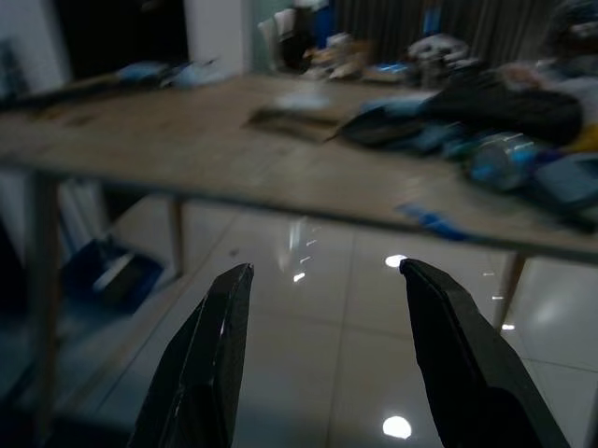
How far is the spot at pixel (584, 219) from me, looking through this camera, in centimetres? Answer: 32.7 centimetres
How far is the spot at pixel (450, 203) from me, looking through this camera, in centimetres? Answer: 35.7 centimetres
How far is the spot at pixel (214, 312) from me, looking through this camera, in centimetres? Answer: 8.3 centimetres
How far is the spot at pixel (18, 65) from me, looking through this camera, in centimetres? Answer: 99.8 centimetres
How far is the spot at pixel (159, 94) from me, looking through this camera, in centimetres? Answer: 76.1 centimetres
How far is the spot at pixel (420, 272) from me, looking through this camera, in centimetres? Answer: 9.6 centimetres
